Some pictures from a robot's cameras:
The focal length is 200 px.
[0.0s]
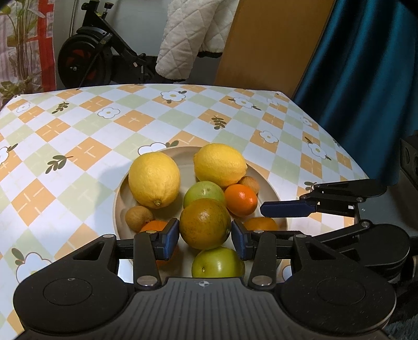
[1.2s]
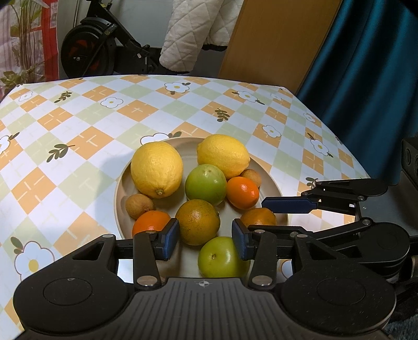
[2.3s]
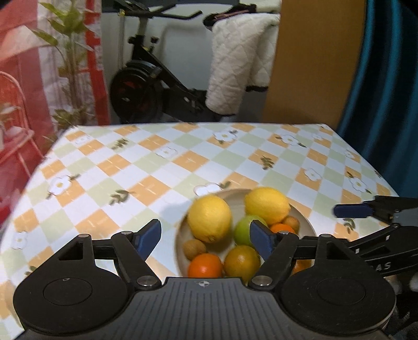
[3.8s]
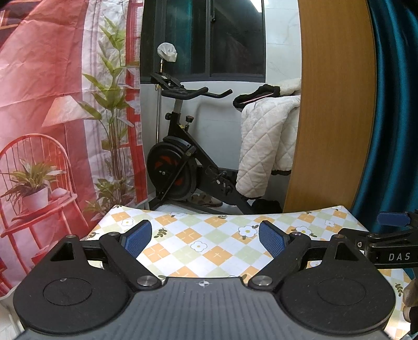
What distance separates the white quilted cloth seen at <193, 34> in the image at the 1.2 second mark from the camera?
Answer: 63.9 centimetres
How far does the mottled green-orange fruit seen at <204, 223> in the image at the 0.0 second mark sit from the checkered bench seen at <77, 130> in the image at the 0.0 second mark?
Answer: 28.0 centimetres
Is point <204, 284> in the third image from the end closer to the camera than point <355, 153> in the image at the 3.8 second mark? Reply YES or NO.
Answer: YES
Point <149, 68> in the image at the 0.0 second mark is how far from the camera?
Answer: 90.5 centimetres
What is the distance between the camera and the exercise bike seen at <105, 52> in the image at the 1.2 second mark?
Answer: 87.0 centimetres
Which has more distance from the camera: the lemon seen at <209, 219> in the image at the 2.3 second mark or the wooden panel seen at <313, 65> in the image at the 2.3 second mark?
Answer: the wooden panel
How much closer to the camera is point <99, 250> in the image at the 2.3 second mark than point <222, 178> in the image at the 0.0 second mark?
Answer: 14.4 centimetres
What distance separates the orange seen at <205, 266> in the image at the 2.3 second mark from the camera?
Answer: 19.3 centimetres
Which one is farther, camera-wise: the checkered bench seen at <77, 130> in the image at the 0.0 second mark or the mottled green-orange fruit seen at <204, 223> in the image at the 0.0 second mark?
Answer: the checkered bench
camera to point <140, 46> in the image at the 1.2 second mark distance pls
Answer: 77.2 centimetres
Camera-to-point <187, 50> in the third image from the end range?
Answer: 69.2 centimetres
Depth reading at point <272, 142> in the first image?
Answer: 37.7 centimetres
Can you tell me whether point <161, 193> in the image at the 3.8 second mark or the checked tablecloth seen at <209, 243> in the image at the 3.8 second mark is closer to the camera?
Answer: the checked tablecloth seen at <209, 243> in the image at the 3.8 second mark
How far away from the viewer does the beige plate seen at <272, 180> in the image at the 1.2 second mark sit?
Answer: 25.2 centimetres
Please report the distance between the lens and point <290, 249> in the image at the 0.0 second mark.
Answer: 9.3 centimetres
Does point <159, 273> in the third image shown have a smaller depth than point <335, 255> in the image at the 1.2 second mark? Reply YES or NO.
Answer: NO
